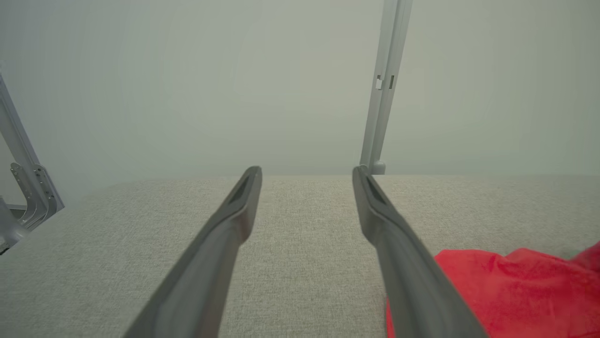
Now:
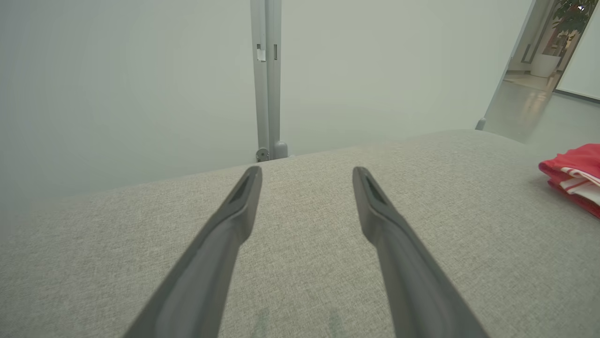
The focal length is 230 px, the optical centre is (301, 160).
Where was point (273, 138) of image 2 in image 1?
[374, 158]
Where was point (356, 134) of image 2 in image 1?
[459, 166]
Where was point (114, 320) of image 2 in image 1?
[304, 255]
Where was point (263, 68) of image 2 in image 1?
[379, 95]
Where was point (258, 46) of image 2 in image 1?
[379, 76]
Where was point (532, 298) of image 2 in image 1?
out of view
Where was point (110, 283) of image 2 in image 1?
[295, 233]
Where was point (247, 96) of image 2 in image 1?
[359, 118]
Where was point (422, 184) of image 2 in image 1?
[544, 218]
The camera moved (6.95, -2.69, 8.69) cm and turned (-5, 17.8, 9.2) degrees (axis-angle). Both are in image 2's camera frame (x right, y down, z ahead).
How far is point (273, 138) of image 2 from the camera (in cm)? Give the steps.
In image 1: (374, 158)
Lens distortion: small
Without the rotation = (374, 158) rotated by (5, -17.8, -9.2) degrees = (298, 133)
Shift in x = 298 - 273 = 25 px
Pixels from centre = 298 - 301 = -3 px
Depth = (focal length * move right - pixels from centre * move ahead) / shift = (230 * 6.95 - (-3) * 8.69) / 25 = (1598.5 - (-26.07)) / 25 = 1624.57 / 25 = 65.0 cm
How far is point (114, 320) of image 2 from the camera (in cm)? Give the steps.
In image 1: (304, 255)
Lens distortion: too large to triangulate
Estimated depth ~ 14.5 cm
